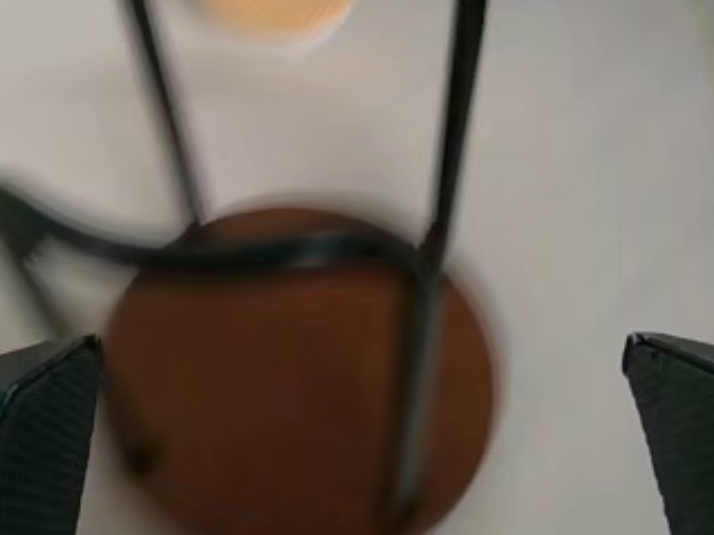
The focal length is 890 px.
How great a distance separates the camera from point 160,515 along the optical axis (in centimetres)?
21.0

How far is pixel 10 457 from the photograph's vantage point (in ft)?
0.23

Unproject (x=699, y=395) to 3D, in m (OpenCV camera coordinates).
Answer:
(0.034, 0.013, 0.091)

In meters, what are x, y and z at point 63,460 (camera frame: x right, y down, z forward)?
(-0.030, 0.020, 0.087)

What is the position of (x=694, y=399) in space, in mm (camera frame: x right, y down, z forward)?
(34, 13, 93)

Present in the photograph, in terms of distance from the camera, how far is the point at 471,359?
23.0 cm

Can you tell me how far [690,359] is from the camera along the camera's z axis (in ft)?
0.31

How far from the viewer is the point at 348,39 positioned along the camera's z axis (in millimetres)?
298

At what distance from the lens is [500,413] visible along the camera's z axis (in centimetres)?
23.2

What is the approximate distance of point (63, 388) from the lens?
88mm

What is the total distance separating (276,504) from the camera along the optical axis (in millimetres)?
212

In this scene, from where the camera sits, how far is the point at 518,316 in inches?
9.68
